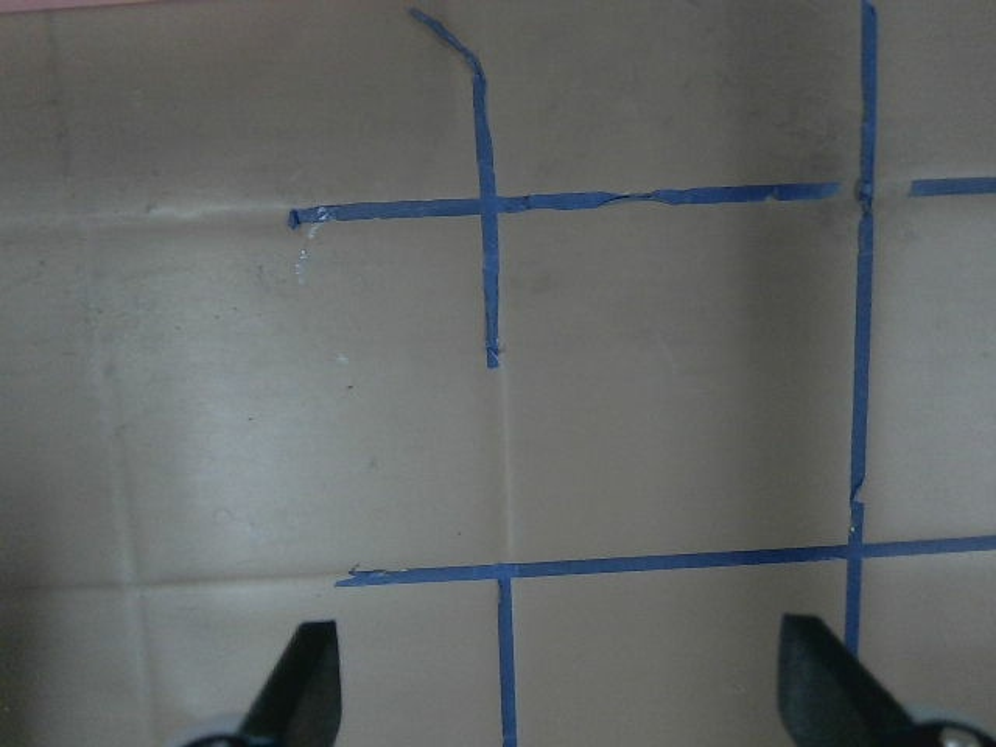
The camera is 45.8 centimetres above the work surface.
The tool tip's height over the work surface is 31.0 centimetres.
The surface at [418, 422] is 0.0 centimetres above the work surface.
